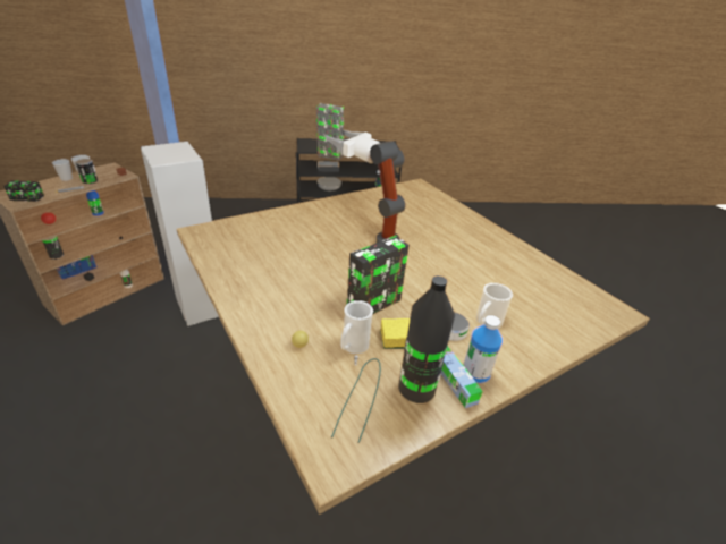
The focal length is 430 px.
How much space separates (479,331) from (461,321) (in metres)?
0.174

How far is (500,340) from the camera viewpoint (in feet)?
3.174

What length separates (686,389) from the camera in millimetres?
2241

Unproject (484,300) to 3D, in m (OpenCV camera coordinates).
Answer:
(0.326, 0.077, 1.154)

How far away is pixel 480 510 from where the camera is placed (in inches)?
65.54

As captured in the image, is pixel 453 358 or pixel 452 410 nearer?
pixel 452 410

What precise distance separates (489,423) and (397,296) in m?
1.100

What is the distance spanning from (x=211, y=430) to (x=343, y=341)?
1175 millimetres

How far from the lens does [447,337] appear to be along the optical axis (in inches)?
33.92

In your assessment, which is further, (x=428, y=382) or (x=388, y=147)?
(x=388, y=147)

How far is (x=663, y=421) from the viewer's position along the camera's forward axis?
206.6 centimetres

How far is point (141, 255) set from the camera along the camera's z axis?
2.588 metres

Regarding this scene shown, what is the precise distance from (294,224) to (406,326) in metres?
0.667

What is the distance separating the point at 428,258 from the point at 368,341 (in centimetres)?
48.0

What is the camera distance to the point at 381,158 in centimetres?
132.7

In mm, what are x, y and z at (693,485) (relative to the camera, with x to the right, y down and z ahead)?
(1385, 895, 1807)

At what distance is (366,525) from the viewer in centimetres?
159.4

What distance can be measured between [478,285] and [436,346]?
540mm

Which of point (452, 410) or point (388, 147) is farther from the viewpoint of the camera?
point (388, 147)

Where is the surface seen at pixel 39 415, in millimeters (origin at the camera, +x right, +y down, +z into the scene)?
(-1405, 623, 1872)

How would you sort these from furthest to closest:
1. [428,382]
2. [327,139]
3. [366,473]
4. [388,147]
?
[327,139], [388,147], [428,382], [366,473]

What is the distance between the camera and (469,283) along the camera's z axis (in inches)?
52.99

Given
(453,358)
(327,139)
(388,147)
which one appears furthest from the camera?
(327,139)
